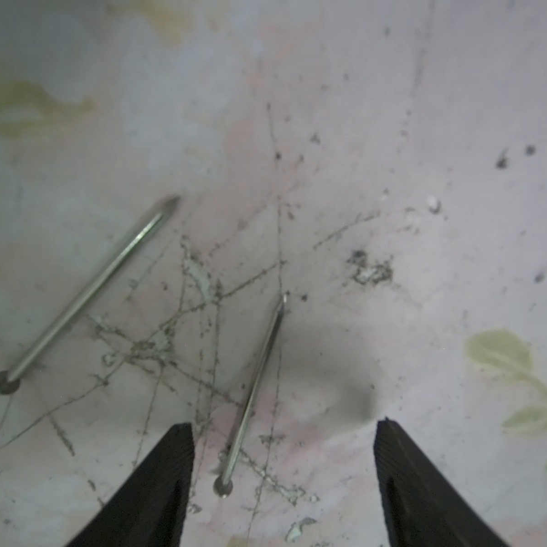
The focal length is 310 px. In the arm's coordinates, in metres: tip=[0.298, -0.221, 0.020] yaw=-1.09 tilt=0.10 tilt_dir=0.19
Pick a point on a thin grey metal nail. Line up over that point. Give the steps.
Thin grey metal nail: at (5, 380)
Spot straight below the gripper: (283, 419)
Gap right in the picture ≈ -0.082 m
Gap up in the picture ≈ 0.019 m
Picture right, in the arm's axes = (cos(yaw), sin(yaw)) = (cos(-1.09), sin(-1.09)) = (0.462, -0.887)
Picture up, in the arm's axes = (-sin(yaw), cos(yaw)) = (0.887, 0.462)
Move = gap right × picture right + gap up × picture up = -0.082 × (0.462, -0.887) + 0.019 × (0.887, 0.462) = (-0.021, 0.082) m
New position = tip + move = (0.298, -0.221) + (-0.021, 0.082) = (0.277, -0.139) m
Distance to move = √((-0.021)² + 0.082²) = 0.085 m
Lined up before moving (within 0.02 m)? 0.085 ≥ 0.02, so no
